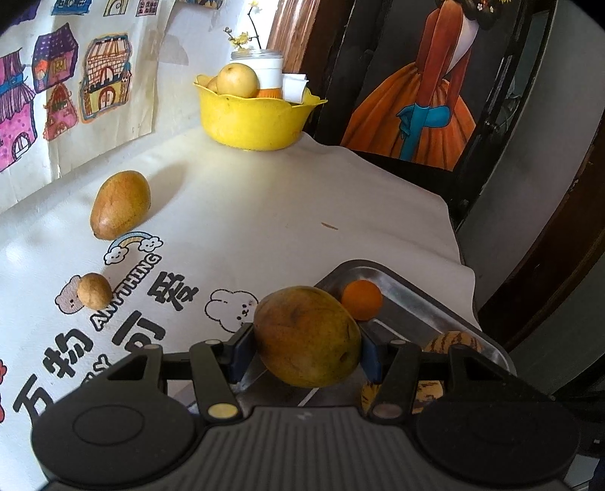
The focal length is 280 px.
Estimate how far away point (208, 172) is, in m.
0.34
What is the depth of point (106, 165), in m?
0.28
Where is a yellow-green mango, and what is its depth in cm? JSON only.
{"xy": [306, 336], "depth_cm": 11.6}
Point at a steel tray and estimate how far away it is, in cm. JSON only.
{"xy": [416, 302], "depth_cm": 24.7}
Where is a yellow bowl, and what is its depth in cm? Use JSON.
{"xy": [257, 117], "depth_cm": 34.5}
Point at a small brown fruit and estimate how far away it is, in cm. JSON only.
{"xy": [95, 291], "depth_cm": 15.4}
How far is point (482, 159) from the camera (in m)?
1.10
